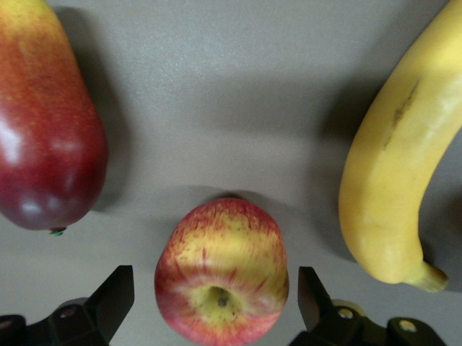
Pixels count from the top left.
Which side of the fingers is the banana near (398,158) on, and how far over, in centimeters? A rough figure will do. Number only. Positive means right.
9
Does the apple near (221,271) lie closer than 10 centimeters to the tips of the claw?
yep
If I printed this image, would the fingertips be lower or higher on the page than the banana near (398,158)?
lower
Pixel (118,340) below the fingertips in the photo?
yep
